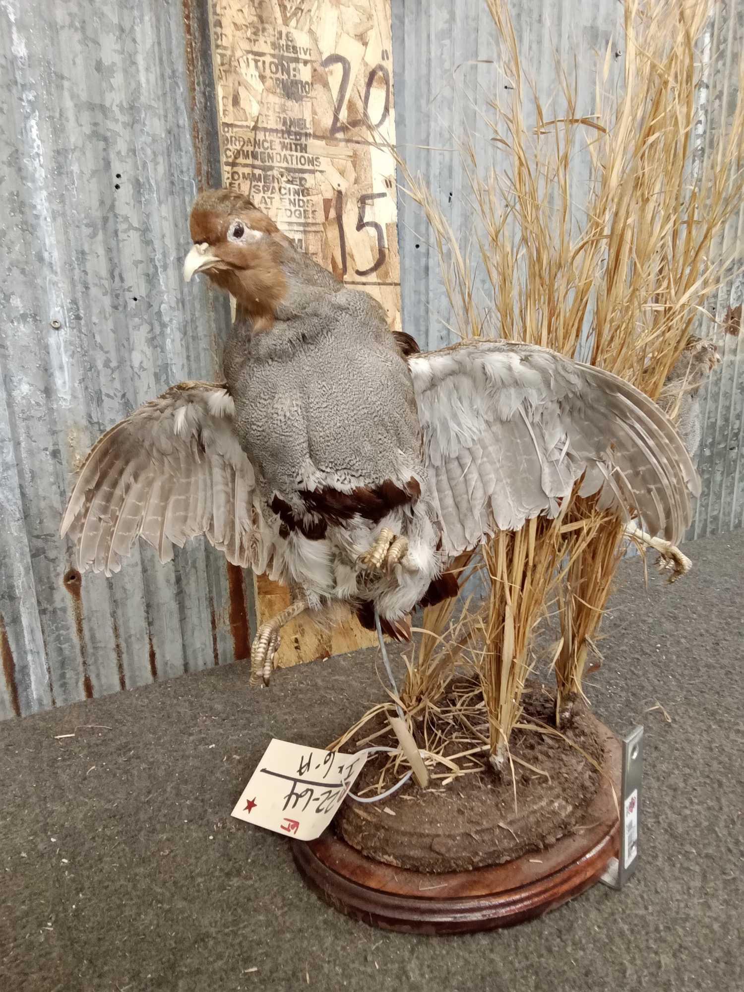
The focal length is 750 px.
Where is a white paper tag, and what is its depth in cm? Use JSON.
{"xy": [297, 788], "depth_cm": 50.7}
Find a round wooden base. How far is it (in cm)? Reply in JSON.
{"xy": [474, 886], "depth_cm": 44.0}
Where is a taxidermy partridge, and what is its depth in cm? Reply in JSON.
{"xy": [359, 443], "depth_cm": 42.3}
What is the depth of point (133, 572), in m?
0.71
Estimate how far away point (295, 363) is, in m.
0.42
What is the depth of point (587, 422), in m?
0.43
